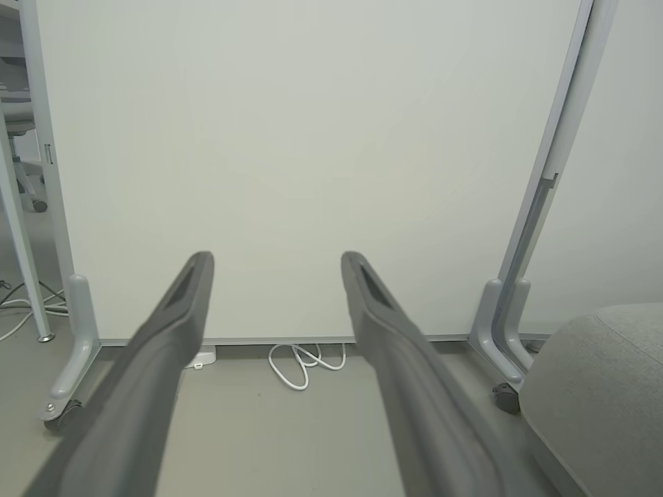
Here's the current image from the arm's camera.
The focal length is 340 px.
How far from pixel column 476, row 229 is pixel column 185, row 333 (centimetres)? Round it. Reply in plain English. A string stretched from pixel column 185, row 333 to pixel column 476, row 229 would measure 81 centimetres.
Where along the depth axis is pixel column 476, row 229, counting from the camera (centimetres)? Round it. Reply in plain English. From where the picture was taken, pixel column 476, row 229 is about 80 centimetres away.
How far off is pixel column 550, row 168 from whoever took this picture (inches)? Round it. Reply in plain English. The range from the camera to pixel column 550, row 168 is 31 inches.
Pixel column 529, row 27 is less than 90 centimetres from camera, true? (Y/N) Y
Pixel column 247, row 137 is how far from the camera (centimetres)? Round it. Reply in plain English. The estimated depth of pixel column 247, row 137 from the camera is 62 centimetres.
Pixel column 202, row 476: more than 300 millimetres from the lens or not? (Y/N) Y
